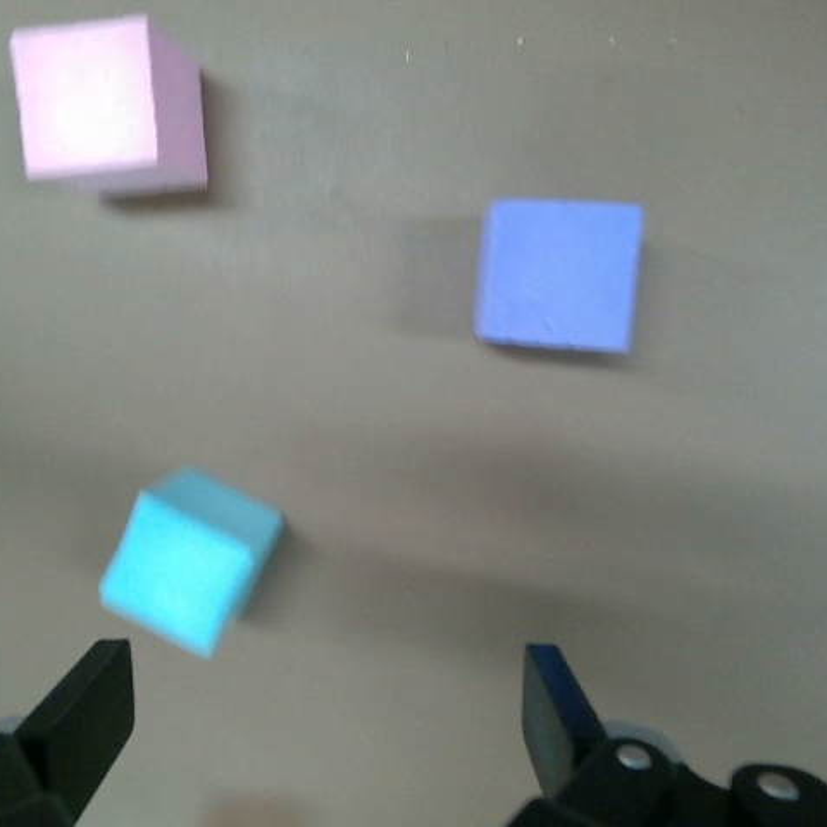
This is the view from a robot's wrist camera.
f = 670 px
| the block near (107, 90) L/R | Left. |
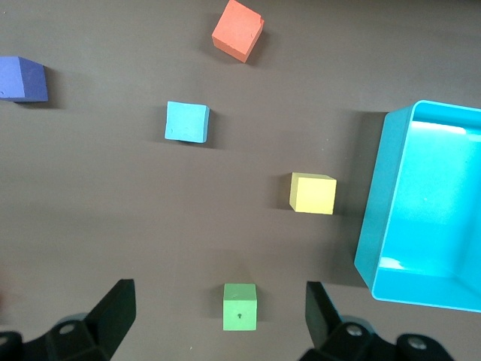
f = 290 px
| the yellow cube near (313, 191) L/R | Right. |
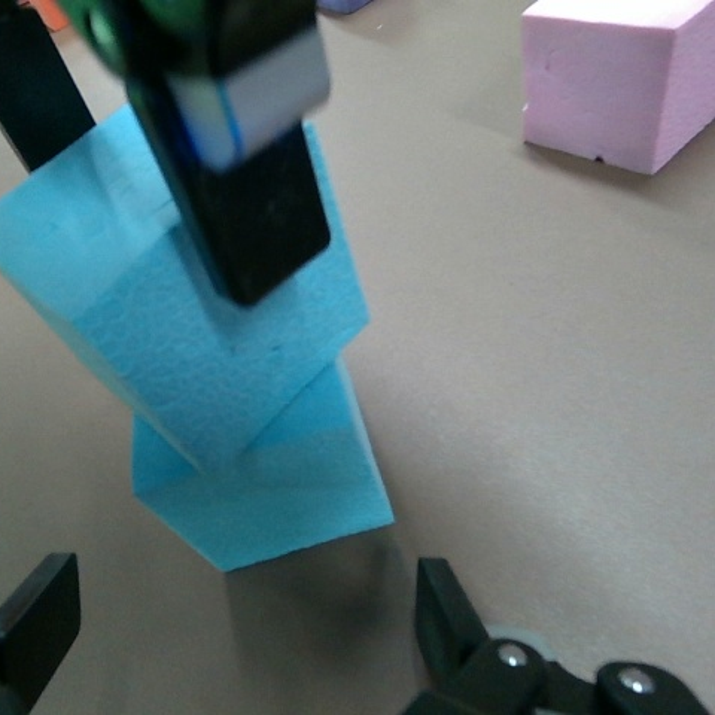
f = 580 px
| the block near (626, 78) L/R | Right. |
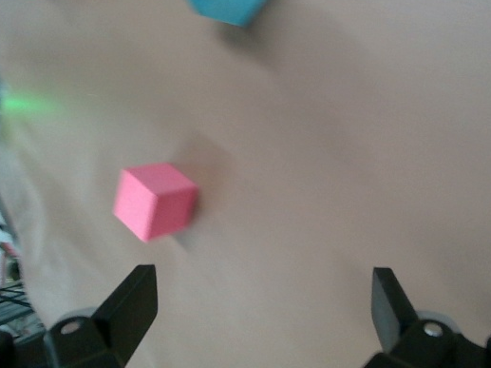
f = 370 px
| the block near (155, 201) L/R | Left. |
